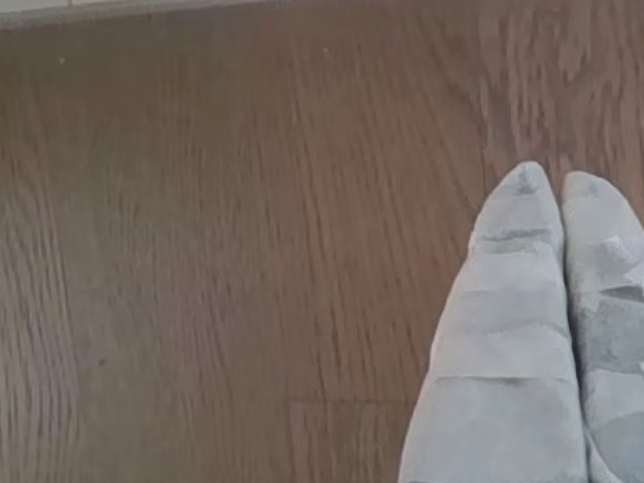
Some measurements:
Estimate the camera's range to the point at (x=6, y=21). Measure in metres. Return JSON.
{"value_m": 0.550}
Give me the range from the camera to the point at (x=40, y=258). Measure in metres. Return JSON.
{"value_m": 0.579}
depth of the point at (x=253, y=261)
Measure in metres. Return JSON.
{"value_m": 0.521}
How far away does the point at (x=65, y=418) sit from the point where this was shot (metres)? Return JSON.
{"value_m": 0.593}
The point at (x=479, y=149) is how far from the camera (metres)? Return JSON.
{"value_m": 0.456}
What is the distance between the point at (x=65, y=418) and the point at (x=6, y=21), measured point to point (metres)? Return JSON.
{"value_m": 0.243}
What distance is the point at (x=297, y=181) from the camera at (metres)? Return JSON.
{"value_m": 0.501}
